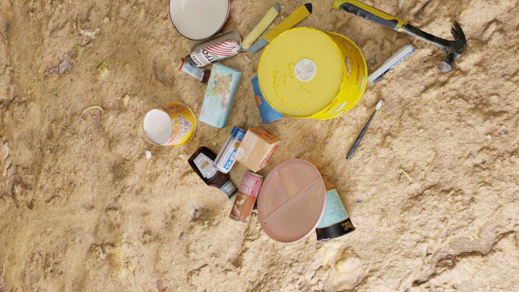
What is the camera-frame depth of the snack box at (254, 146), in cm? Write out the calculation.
Opposite edges: (267, 130), (245, 166)
Actual span across the line of sight ≈ 11.7 cm
Span in pixels = √((267 - 245)² + (166 - 130)²) = 42 px
Focal length ≈ 370 px
Distance = focal length · actual span / span in pixels = 370 · 11.7 / 42 = 103.1 cm
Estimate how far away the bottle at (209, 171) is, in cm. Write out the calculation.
Opposite edges: (194, 152), (235, 197)
Actual span across the line of sight ≈ 18.3 cm
Span in pixels = √((235 - 194)² + (197 - 152)²) = 61 px
Distance = focal length · actual span / span in pixels = 370 · 18.3 / 61 = 111.0 cm
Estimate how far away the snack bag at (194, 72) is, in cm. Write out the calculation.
Opposite edges: (181, 64), (208, 78)
Actual span across the line of sight ≈ 9.2 cm
Span in pixels = √((208 - 181)² + (78 - 64)²) = 30 px
Distance = focal length · actual span / span in pixels = 370 · 9.2 / 30 = 113.5 cm
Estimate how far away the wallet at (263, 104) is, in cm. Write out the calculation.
Opposite edges: (252, 78), (279, 119)
Actual span across the line of sight ≈ 13.2 cm
Span in pixels = √((279 - 252)² + (119 - 78)²) = 49 px
Distance = focal length · actual span / span in pixels = 370 · 13.2 / 49 = 99.7 cm
